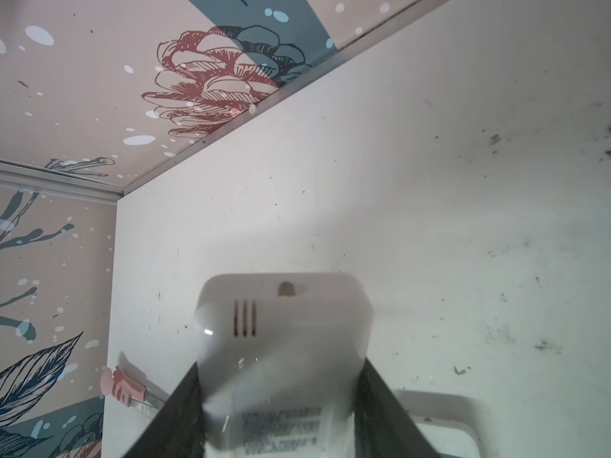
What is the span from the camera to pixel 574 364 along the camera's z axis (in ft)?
0.526

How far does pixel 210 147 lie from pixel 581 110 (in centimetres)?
38.2

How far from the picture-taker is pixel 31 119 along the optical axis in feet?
1.186

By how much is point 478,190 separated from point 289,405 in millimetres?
185

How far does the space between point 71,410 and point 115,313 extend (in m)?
0.220

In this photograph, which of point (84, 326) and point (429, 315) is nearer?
point (429, 315)

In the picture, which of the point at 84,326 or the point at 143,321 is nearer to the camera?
the point at 143,321

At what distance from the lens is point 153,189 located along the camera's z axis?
485 millimetres

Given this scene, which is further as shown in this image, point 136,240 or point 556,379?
point 136,240

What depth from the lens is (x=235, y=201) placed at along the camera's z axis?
1.112 feet

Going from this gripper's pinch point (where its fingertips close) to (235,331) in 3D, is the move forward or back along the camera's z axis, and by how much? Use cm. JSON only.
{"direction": "back", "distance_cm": 2.6}

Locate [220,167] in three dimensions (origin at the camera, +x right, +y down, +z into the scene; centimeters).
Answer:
(-12.7, -8.4, 36.7)

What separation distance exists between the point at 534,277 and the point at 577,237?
0.030 m

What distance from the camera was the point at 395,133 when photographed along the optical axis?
0.229 m

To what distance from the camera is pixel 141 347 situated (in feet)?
1.486

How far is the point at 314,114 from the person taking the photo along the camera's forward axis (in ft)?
0.916

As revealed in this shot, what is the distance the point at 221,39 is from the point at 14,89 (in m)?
0.298

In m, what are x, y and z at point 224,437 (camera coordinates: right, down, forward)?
(-0.025, 0.059, 0.077)

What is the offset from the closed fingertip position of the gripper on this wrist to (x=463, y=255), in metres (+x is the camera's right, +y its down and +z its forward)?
(0.120, -0.032, 0.099)

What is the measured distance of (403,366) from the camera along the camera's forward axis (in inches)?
8.19

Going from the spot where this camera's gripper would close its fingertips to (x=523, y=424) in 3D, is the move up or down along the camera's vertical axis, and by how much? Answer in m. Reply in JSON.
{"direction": "down", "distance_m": 0.061}

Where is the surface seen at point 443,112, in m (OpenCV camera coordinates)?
(0.106, -0.085, 0.209)

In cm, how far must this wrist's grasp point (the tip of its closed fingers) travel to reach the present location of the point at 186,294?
34.1

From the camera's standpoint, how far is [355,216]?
242mm

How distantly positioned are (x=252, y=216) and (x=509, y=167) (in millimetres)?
243

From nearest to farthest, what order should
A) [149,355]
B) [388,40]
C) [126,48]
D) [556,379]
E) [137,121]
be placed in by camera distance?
[556,379], [388,40], [126,48], [137,121], [149,355]

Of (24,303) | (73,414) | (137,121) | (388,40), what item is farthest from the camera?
(73,414)
